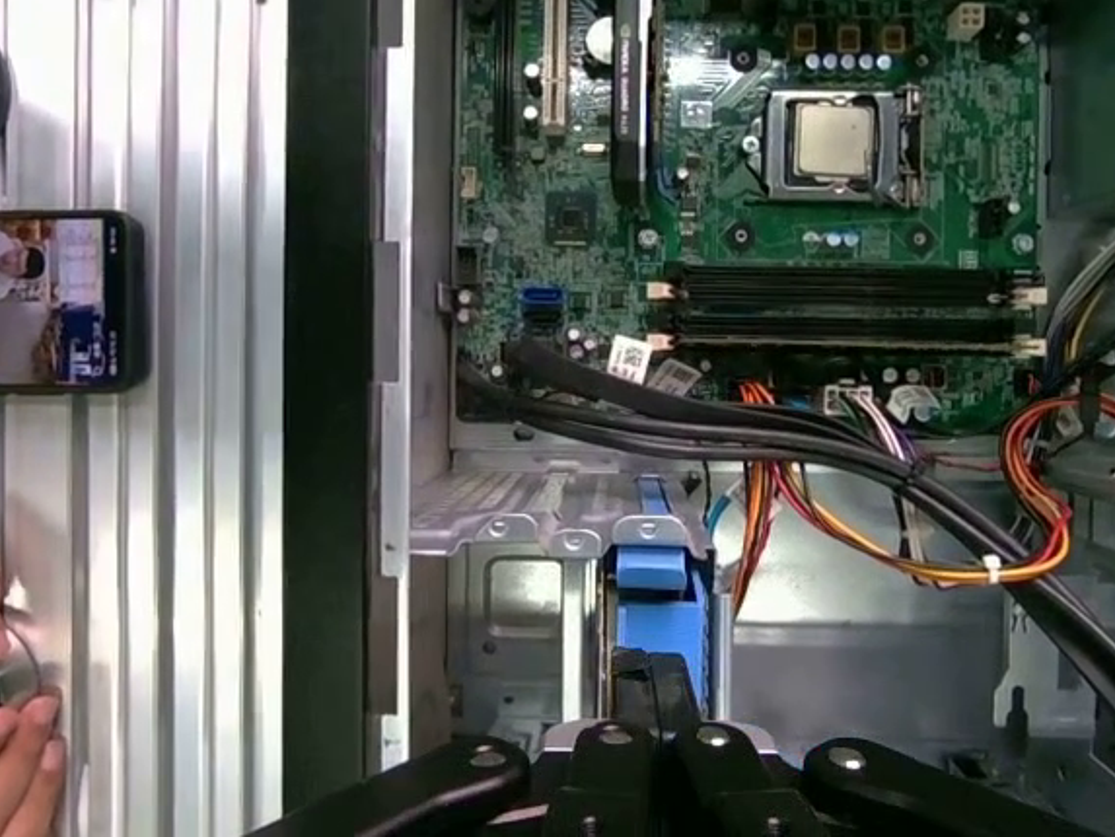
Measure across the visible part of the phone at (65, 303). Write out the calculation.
Physical span ≈ 7.8 cm
Edges: (65, 211), (65, 390)
Apparent span = 390 - 211 = 179 px
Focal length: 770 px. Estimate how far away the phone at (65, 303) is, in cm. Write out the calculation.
Depth = focal length * physical span / apparent span = 770 * 7.8 / 179 = 33.6 cm
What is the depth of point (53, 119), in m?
0.345
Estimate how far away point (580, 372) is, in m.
0.255
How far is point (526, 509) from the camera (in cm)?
21.4
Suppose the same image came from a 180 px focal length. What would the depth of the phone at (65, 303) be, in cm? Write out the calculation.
Depth = focal length * physical span / apparent span = 180 * 7.8 / 179 = 7.8 cm
